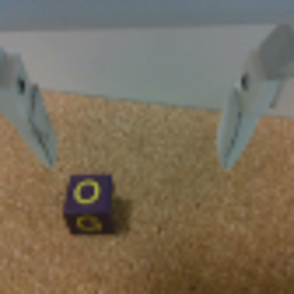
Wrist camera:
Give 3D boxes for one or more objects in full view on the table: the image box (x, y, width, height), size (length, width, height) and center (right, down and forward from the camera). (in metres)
- purple cube: [63, 175, 53, 59]; [0.036, 0.036, 0.034]; [-0.044, 0.047, 0.296] m

